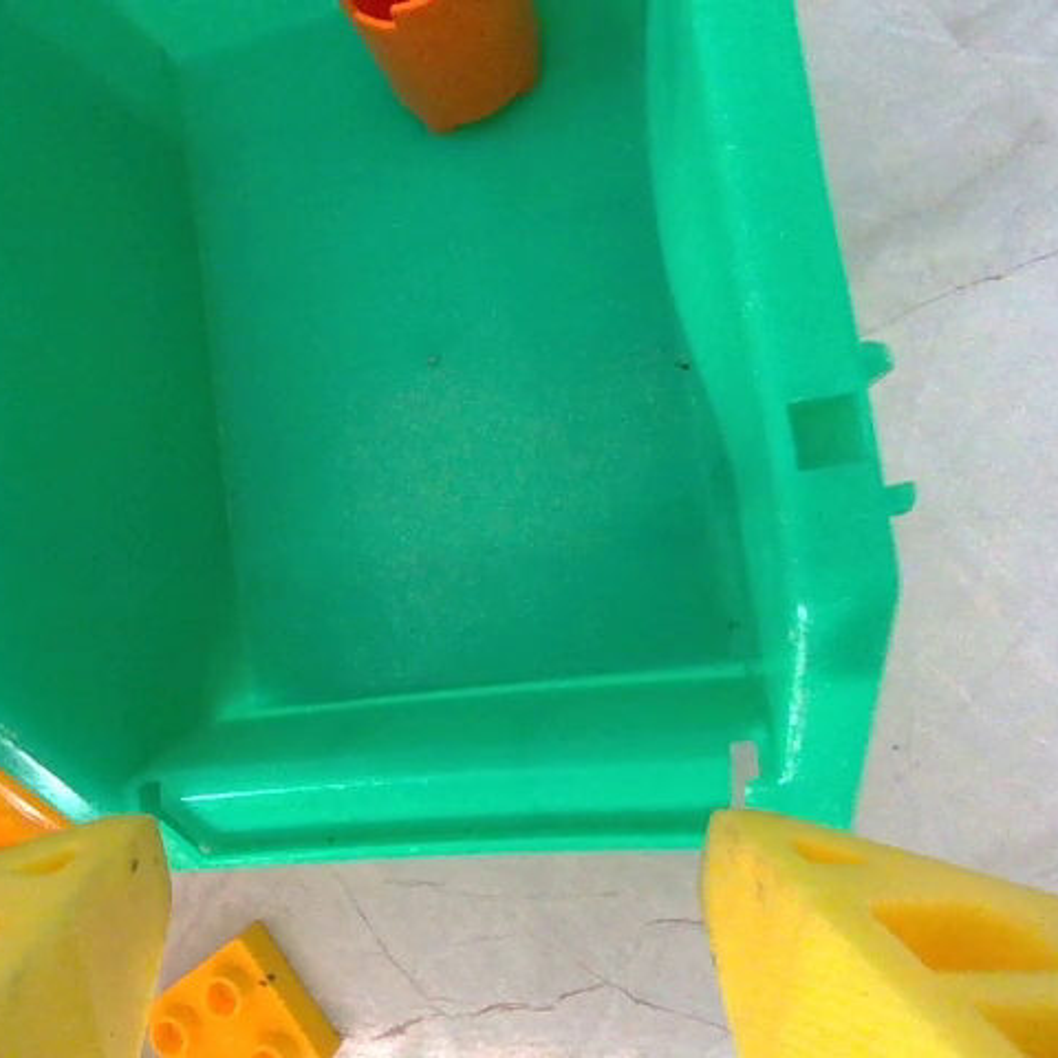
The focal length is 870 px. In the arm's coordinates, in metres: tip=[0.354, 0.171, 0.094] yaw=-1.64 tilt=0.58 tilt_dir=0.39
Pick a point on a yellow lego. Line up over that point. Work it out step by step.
Yellow lego: pixel (243, 1003)
Where the gripper would land: (498, 783)
Error right in the image: about -0.061 m
Error up in the image: about -0.056 m
Image right, in the arm's axes = (cos(yaw), sin(yaw)) = (cos(-1.64), sin(-1.64)) = (-0.069, -0.998)
Image up, in the arm's axes = (-sin(yaw), cos(yaw)) = (0.998, -0.069)
Move = error right * image right + error up * image up = -0.061 * (-0.069, -0.998) + (-0.056) * (0.998, -0.069) = (-0.052, 0.065) m
New position = tip + move = (0.354, 0.171) + (-0.052, 0.065) = (0.302, 0.236) m
Length of the move = sqrt((-0.052)^2 + 0.065^2) = 0.083 m
Already lined up (within 0.02 m)? 0.083 >= 0.02, so no
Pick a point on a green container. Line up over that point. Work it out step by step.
Green container: pixel (380, 486)
Where the gripper would land: (498, 783)
Error right in the image: about -0.031 m
Error up in the image: about 0.049 m
Image right, in the arm's axes = (cos(yaw), sin(yaw)) = (cos(-1.64), sin(-1.64)) = (-0.069, -0.998)
Image up, in the arm's axes = (-sin(yaw), cos(yaw)) = (0.998, -0.069)
Move = error right * image right + error up * image up = -0.031 * (-0.069, -0.998) + 0.049 * (0.998, -0.069) = (0.051, 0.028) m
New position = tip + move = (0.354, 0.171) + (0.051, 0.028) = (0.405, 0.199) m
Length of the move = sqrt(0.051^2 + 0.028^2) = 0.058 m
Already lined up (within 0.02 m)? 0.058 >= 0.02, so no
